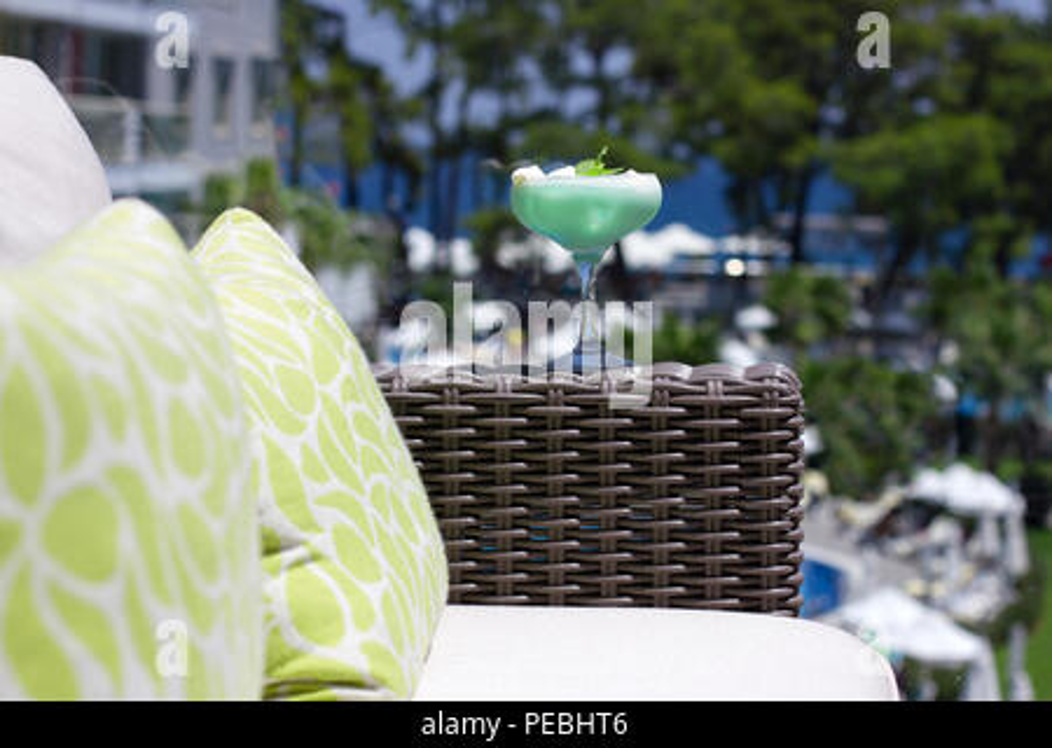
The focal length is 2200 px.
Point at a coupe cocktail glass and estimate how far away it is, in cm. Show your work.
Pixel: (585, 234)
Edge pixels: (583, 176), (594, 370)
Size in pixels = sqrt((594 - 583)^2 + (370 - 176)^2) = 194 px
Real size ≈ 16.5 cm
Distance = focal length * real size / size in pixels = 2200 * 16.5 / 194 = 187.1 cm
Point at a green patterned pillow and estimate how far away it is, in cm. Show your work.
Pixel: (326, 482)
Edge pixels: (251, 216), (382, 697)
Size in pixels = sqrt((382 - 251)^2 + (697 - 216)^2) = 499 px
Real size ≈ 34.2 cm
Distance = focal length * real size / size in pixels = 2200 * 34.2 / 499 = 150.8 cm
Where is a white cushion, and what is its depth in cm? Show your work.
Pixel: (646, 658)
Edge pixels: (431, 653), (889, 667)
Size in pixels = sqrt((889 - 431)^2 + (667 - 653)^2) = 458 px
Real size ≈ 32.7 cm
Distance = focal length * real size / size in pixels = 2200 * 32.7 / 458 = 157.1 cm
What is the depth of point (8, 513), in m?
1.11
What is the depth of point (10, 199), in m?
1.51
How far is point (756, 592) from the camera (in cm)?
178.1
